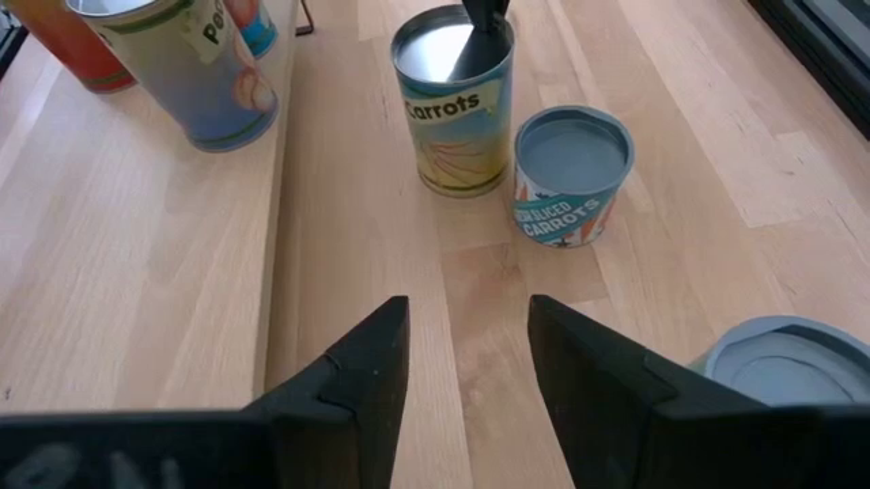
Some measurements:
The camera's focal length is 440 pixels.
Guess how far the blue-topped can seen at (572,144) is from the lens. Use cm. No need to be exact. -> The range from the camera to the blue-topped can seen at (572,144) is 25 cm.
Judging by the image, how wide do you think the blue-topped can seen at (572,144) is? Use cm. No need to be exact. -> The real-world width of the blue-topped can seen at (572,144) is close to 6 cm.
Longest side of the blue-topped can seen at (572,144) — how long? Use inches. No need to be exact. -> Measured along its longest side, the blue-topped can seen at (572,144) is about 3 in.
